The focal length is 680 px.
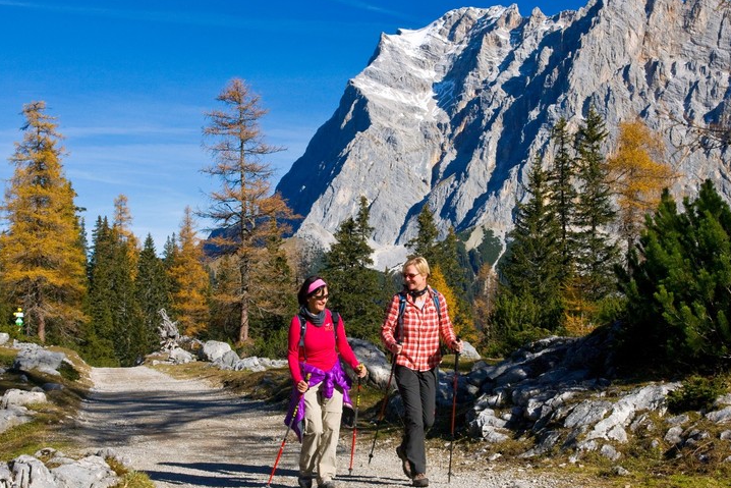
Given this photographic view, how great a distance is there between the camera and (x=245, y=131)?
3270cm

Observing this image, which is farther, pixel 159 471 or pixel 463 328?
pixel 463 328

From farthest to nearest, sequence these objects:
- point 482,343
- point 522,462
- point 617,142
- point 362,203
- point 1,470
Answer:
point 362,203, point 482,343, point 617,142, point 522,462, point 1,470

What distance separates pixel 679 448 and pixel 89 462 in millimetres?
6563

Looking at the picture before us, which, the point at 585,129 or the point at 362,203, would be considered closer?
the point at 585,129

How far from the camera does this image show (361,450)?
402 inches

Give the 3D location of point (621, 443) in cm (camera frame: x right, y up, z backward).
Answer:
(322, -251, -836)

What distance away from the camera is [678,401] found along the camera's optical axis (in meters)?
8.70

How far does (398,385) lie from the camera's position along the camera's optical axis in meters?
7.47

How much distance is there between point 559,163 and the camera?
37631 millimetres

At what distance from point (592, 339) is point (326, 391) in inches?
260

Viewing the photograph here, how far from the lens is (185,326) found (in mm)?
53187

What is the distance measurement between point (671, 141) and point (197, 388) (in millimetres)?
17764

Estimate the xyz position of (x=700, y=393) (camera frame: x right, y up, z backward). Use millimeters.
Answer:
(4320, -1928, -8539)

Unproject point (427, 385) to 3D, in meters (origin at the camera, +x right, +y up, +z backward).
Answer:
(0.69, -1.58, -7.49)

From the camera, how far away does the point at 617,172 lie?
33035mm

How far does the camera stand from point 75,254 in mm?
38252

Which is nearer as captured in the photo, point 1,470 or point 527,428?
point 1,470

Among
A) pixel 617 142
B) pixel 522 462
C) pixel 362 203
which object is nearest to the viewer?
pixel 522 462

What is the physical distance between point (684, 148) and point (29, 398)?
13087mm

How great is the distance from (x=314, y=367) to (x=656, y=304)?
5362mm

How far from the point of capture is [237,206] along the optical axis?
33.2 m

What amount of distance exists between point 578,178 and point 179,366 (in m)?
22.8
